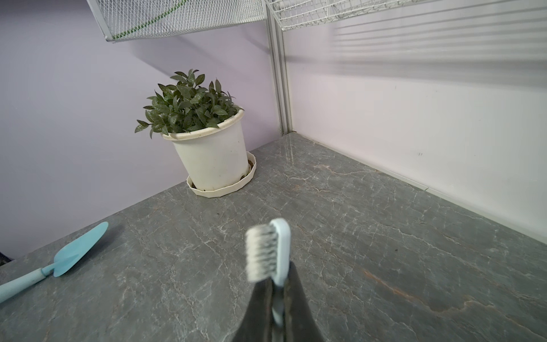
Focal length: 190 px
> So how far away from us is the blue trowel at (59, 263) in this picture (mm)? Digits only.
319
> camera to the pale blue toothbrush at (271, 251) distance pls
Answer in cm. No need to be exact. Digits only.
8
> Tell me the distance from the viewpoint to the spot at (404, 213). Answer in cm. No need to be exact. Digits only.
30
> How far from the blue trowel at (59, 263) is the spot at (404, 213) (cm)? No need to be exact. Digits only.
57
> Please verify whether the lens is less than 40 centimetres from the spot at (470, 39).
Yes.
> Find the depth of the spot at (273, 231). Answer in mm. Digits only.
79
